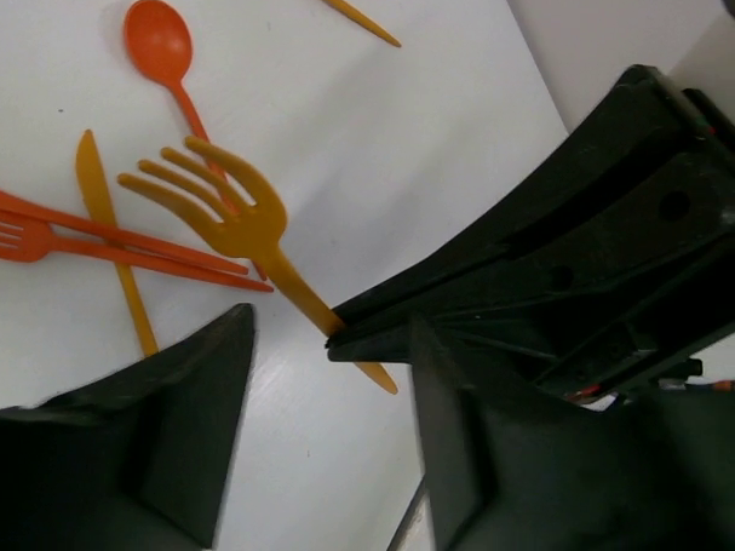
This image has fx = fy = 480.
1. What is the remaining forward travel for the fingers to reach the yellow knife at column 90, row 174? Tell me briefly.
Looks like 0.113 metres.
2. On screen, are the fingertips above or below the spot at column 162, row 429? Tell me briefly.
The fingertips appear above the spot at column 162, row 429 in the image.
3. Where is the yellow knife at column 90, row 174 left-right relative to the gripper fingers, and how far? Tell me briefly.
Roughly 0.131 metres left for the yellow knife at column 90, row 174.
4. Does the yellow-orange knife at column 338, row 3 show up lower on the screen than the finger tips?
No.
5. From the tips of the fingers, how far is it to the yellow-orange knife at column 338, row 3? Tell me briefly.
0.323 metres in a straight line.
